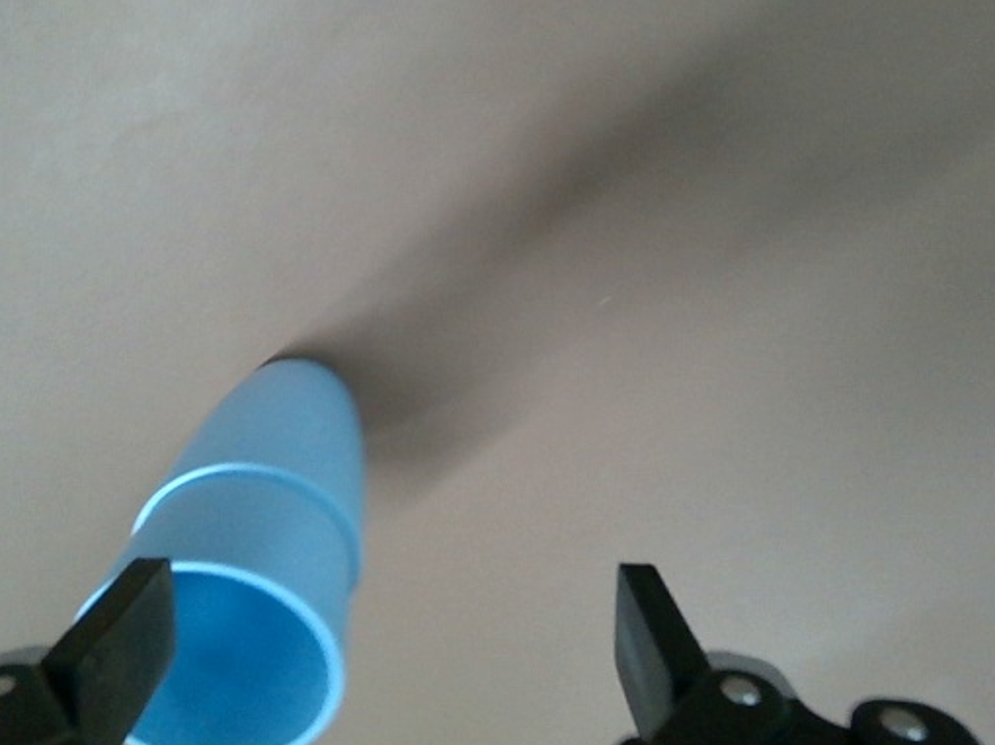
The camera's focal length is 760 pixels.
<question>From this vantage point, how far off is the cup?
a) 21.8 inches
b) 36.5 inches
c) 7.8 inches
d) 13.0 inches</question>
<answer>c</answer>
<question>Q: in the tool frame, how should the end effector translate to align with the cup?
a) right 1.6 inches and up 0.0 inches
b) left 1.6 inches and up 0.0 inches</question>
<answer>b</answer>
